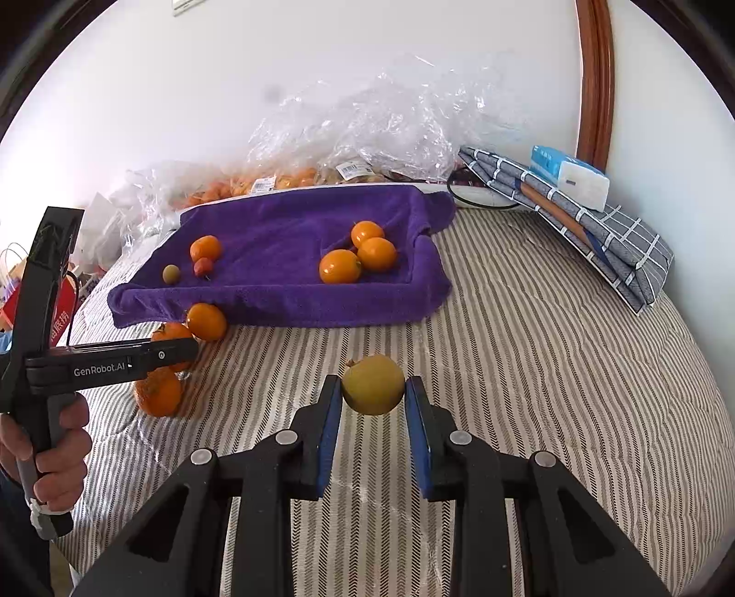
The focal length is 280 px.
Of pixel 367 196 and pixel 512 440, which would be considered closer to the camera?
pixel 512 440

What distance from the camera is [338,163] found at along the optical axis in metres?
0.393

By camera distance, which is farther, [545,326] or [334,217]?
[334,217]

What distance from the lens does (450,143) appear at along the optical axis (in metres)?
0.312

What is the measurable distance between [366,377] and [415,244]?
15.9 cm

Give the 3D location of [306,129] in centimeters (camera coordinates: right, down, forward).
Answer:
(-11.7, -32.2, 41.3)

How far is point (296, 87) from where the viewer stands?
15.01 inches

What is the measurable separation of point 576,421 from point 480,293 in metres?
0.136

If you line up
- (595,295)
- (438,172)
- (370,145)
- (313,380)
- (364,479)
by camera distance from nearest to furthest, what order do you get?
(364,479), (313,380), (595,295), (438,172), (370,145)

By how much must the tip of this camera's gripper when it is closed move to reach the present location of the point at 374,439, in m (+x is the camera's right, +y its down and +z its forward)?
(0.000, 0.038, 0.025)

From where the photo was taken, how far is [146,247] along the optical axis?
354 millimetres

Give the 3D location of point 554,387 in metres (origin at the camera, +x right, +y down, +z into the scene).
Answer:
(0.128, 0.053, 0.165)

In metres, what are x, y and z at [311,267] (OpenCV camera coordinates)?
(-0.060, -0.043, 0.268)

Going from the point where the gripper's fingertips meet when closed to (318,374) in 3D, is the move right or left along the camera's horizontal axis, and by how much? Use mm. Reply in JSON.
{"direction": "left", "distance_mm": 39}

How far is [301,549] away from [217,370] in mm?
146

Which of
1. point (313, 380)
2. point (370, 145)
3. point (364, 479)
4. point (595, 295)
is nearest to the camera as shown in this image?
point (364, 479)

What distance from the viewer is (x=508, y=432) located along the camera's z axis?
0.484 ft

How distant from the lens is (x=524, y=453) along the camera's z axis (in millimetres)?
135

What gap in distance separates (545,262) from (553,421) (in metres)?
0.185

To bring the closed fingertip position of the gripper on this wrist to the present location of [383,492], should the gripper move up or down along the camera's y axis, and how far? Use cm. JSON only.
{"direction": "down", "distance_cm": 6.1}

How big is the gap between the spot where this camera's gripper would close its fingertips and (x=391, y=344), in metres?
0.078

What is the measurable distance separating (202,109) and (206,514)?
657 mm

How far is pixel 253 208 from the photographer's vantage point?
0.357 metres

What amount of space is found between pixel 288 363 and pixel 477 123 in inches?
13.07

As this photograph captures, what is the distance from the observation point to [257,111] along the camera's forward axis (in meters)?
0.407

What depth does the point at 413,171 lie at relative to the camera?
344 mm
